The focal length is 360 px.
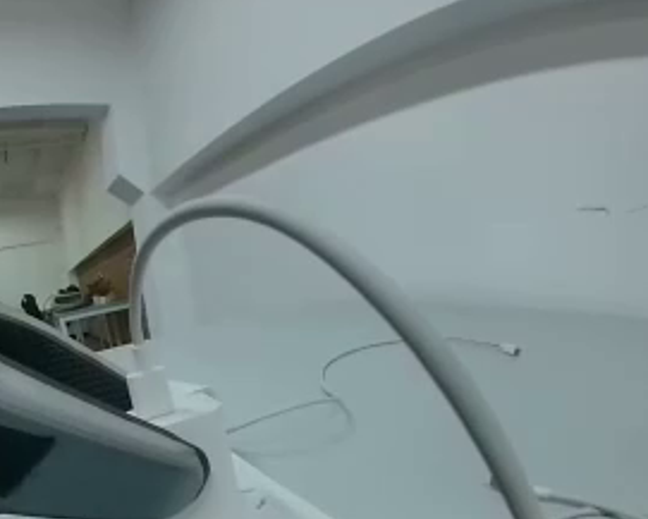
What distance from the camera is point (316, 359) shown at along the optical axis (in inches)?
19.28

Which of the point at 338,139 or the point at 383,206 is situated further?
the point at 338,139

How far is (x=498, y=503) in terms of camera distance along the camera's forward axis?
15.2cm

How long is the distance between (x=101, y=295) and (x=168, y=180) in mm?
2500

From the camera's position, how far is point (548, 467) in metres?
0.179

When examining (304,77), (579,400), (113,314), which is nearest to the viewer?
(579,400)

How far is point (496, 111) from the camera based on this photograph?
0.949 metres

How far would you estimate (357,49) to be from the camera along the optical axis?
1.076 m

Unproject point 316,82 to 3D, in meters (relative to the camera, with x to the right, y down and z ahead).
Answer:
(-0.019, -0.614, 1.276)

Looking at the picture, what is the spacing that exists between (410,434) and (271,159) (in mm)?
1580

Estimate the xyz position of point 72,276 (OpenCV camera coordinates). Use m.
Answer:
(-4.154, 0.044, 5.362)

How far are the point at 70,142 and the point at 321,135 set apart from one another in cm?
526.8

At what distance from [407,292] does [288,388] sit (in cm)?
84.9

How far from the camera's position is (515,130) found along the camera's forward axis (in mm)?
913

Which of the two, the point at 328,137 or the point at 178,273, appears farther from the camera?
the point at 178,273

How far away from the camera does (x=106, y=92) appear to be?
2.380 meters

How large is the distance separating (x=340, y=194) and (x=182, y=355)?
0.918m

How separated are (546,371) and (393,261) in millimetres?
860

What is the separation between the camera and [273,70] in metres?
1.358

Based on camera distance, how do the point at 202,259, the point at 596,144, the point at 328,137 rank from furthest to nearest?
the point at 202,259 > the point at 328,137 > the point at 596,144

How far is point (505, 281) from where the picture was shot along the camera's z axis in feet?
3.059

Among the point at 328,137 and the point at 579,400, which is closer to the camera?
the point at 579,400

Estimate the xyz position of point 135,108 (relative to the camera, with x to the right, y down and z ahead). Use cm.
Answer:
(-131.3, -115.7, 249.7)
